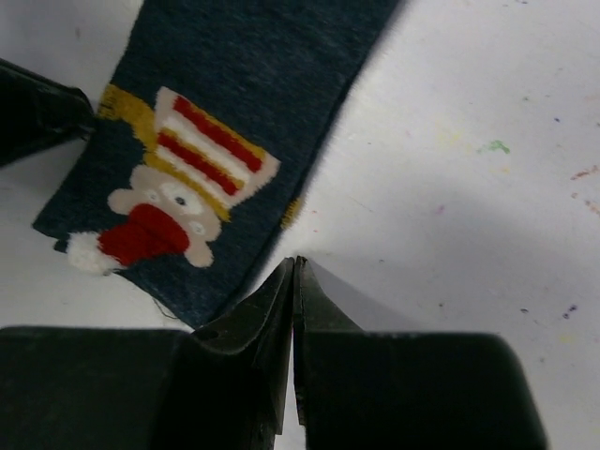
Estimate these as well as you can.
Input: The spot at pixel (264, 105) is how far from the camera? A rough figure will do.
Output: Roughly 129 mm
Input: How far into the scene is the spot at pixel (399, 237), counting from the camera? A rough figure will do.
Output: Roughly 142 mm
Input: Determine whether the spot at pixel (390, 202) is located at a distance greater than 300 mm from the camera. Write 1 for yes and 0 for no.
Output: 0
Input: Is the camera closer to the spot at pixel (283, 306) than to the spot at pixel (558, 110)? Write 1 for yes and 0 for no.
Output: 1
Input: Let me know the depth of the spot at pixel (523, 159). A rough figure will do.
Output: Roughly 130 mm
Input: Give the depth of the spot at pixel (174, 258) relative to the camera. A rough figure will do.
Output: Roughly 146 mm
